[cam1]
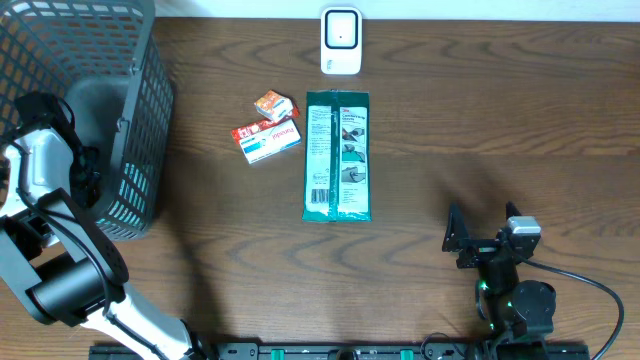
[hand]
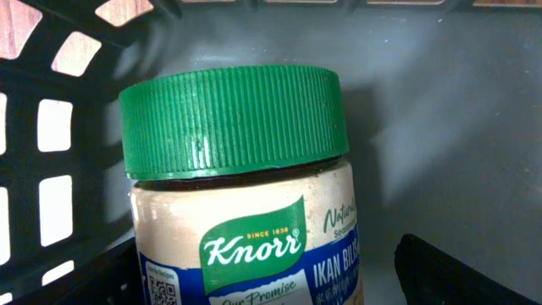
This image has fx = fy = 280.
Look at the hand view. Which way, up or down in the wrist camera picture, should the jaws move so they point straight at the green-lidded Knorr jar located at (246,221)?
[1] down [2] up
2
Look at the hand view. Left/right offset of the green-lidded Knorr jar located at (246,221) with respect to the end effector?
0.5 cm left
